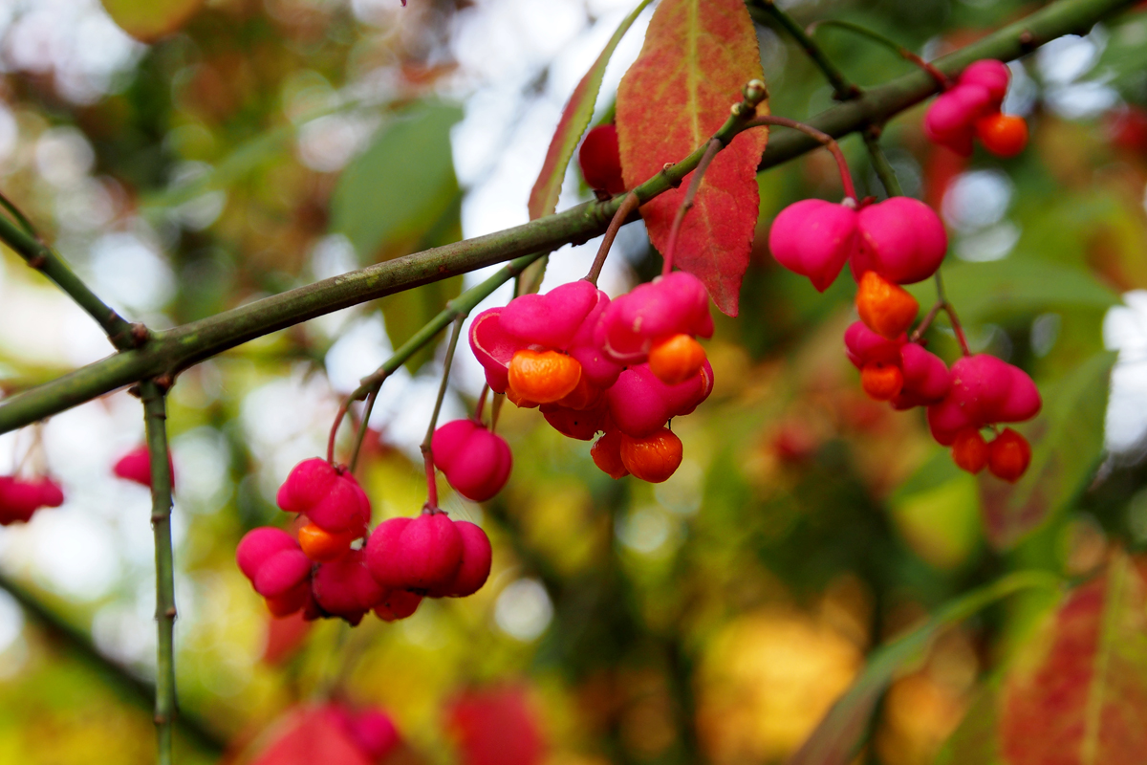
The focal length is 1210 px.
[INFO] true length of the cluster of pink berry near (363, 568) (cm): 2.3
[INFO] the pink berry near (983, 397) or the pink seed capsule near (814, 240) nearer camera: pink seed capsule
